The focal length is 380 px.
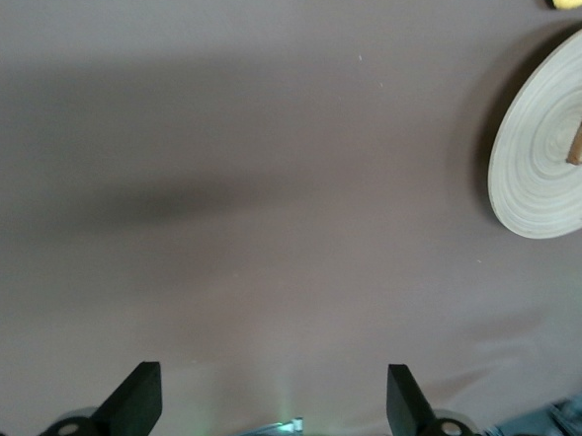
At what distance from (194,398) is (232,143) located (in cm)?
38.8

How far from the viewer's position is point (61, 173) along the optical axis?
1.218 feet

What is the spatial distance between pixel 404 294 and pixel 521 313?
0.290m

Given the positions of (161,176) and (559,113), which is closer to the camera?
(161,176)

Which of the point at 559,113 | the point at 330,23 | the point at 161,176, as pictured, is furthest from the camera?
the point at 559,113

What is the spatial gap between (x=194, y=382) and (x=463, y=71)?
540 millimetres

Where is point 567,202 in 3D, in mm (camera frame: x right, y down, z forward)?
(419, -23, 564)

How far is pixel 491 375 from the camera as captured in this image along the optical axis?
77.9 cm

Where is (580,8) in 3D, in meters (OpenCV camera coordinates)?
(0.339, -0.246, 0.443)

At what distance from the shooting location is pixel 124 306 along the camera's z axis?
17.97 inches

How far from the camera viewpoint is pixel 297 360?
1.928 ft

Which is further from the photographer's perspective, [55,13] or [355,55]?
[355,55]

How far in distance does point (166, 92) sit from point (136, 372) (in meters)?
0.291

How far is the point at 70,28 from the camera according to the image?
321 mm

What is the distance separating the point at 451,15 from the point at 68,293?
516 mm

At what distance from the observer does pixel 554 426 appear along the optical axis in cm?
100.7

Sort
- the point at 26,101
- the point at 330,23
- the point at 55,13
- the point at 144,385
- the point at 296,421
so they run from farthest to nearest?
the point at 296,421, the point at 330,23, the point at 26,101, the point at 55,13, the point at 144,385

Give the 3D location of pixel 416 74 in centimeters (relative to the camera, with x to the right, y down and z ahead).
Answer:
(14.0, -16.0, 42.4)

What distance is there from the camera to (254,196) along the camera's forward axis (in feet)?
1.439

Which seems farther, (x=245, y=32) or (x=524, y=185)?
(x=524, y=185)

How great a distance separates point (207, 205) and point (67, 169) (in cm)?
13.8

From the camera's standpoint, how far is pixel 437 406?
775 mm

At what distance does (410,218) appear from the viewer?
1.702ft
